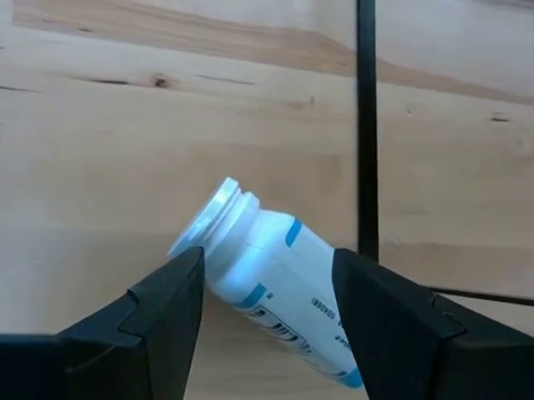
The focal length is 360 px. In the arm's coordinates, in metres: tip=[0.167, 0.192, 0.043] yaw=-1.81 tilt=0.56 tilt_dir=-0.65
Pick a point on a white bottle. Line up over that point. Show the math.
White bottle: pixel (268, 257)
Spot straight below the gripper: (266, 265)
Gap right in the image ≈ 0.001 m
Gap up in the image ≈ 0.002 m
Image right, in the arm's axes = (cos(yaw), sin(yaw)) = (cos(-1.81), sin(-1.81)) = (-0.237, -0.972)
Image up, in the arm's axes = (-sin(yaw), cos(yaw)) = (0.972, -0.237)
Move = gap right · image right + gap up · image up = 0.001 · (-0.237, -0.972) + 0.002 · (0.972, -0.237) = (0.002, -0.001) m
Target = tip + move = (0.167, 0.192) + (0.002, -0.001) = (0.169, 0.191) m
Length of the move = √(0.002² + (-0.001)²) = 0.002 m
Lined up before moving (within 0.02 m)? 0.002 < 0.02, so yes
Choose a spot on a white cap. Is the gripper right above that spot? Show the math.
White cap: pixel (201, 223)
Spot straight below the gripper: (266, 265)
Gap right in the image ≈ -0.020 m
Gap up in the image ≈ 0.014 m
Image right, in the arm's axes = (cos(yaw), sin(yaw)) = (cos(-1.81), sin(-1.81)) = (-0.237, -0.972)
Image up, in the arm's axes = (-sin(yaw), cos(yaw)) = (0.972, -0.237)
Move = gap right · image right + gap up · image up = -0.020 · (-0.237, -0.972) + 0.014 · (0.972, -0.237) = (0.018, 0.016) m
Target = tip + move = (0.167, 0.192) + (0.018, 0.016) = (0.185, 0.208) m
Length of the move = √(0.018² + 0.016²) = 0.024 m
Lined up (within 0.02 m)? 0.024 ≥ 0.02, so no
